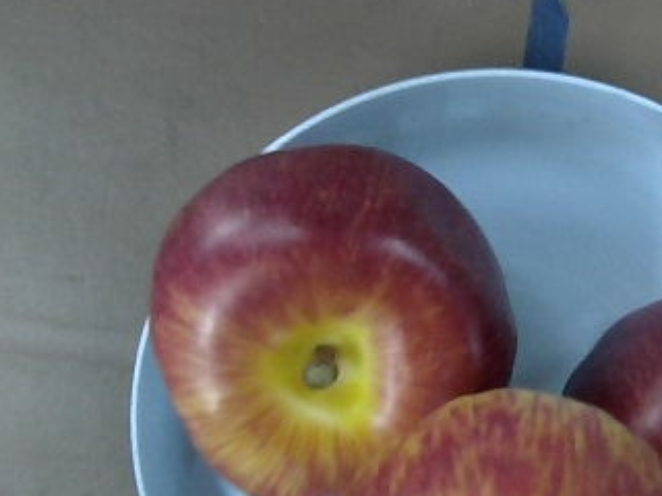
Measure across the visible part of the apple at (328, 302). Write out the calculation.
True size ≈ 7.0 cm
Endpoints: (177, 412), (462, 205)
Size in the image = √((462 − 177)² + (412 − 205)²) = 352 px
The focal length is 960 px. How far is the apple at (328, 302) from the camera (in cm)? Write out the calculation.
Depth = focal length × true size / size in the image = 960 × 7.0 / 352 = 19.1 cm
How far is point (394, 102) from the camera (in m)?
0.224
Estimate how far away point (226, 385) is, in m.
0.184
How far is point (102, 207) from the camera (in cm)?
25.0
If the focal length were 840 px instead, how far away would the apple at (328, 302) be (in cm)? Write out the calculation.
Depth = focal length × true size / size in the image = 840 × 7.0 / 352 = 16.7 cm
